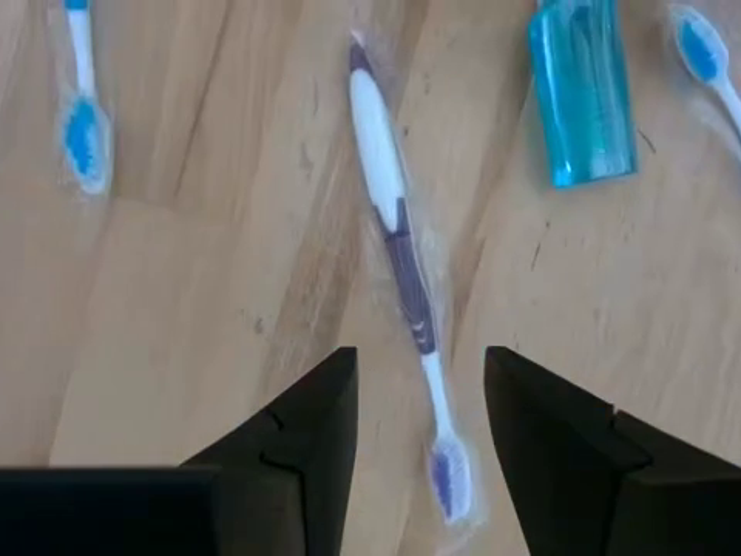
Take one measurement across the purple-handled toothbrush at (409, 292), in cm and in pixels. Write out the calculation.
True size ≈ 19.5 cm
Edges: (354, 39), (460, 519)
Size in the image = √((460 − 354)² + (519 − 39)²) = 492 px
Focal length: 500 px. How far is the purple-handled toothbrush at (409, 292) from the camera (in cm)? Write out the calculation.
Depth = focal length × true size / size in the image = 500 × 19.5 / 492 = 19.8 cm
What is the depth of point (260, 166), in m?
0.189
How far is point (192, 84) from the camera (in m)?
0.184
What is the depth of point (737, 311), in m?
0.214
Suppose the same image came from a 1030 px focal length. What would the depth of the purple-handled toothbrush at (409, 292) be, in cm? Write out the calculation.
Depth = focal length × true size / size in the image = 1030 × 19.5 / 492 = 40.8 cm
